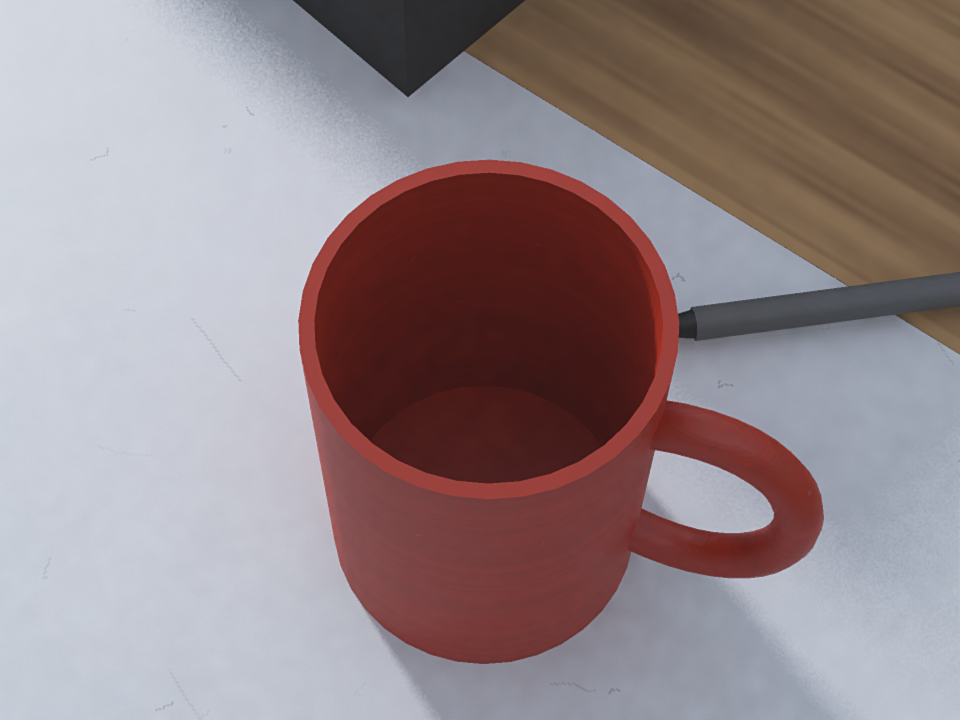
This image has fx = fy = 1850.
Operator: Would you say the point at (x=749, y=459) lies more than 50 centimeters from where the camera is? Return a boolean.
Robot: false
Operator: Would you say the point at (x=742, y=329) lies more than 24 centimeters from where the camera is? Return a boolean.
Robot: true
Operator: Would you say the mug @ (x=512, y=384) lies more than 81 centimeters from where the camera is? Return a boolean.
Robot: false
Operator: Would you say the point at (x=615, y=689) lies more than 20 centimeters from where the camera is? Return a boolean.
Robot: true
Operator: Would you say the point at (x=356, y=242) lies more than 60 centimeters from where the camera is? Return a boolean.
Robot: false
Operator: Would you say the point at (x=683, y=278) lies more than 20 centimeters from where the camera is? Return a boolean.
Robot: true
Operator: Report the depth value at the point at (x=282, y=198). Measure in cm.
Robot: Close to 47.4 centimeters.
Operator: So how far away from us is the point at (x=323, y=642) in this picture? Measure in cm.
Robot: Estimated at 42.2 centimeters.
